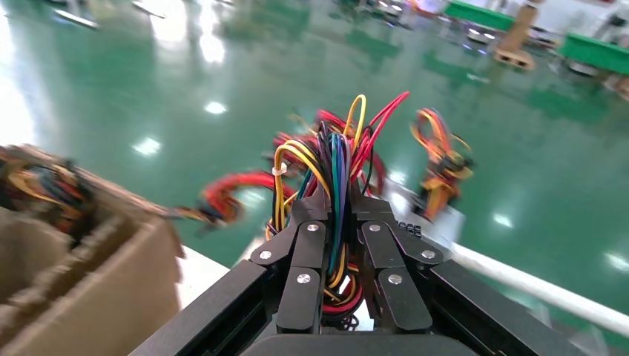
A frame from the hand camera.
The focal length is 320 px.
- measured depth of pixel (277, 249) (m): 0.10
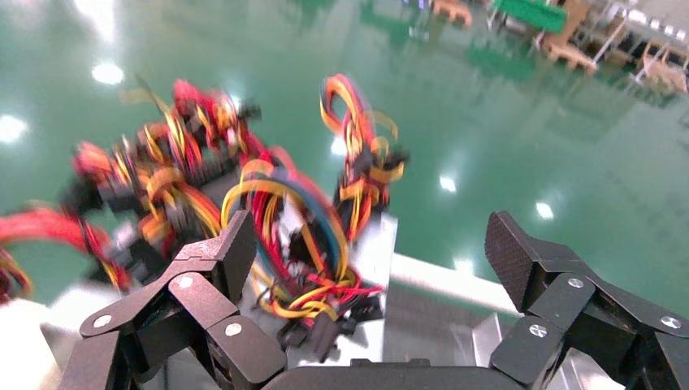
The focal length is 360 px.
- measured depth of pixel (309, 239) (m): 0.27
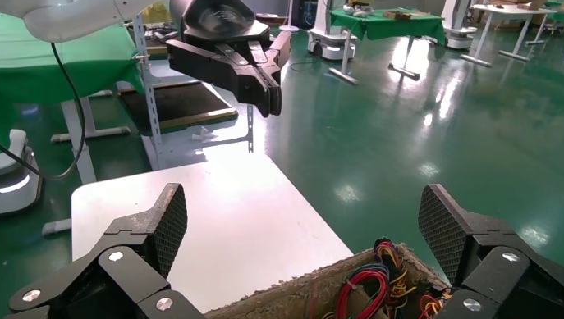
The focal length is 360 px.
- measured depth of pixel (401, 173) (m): 2.06
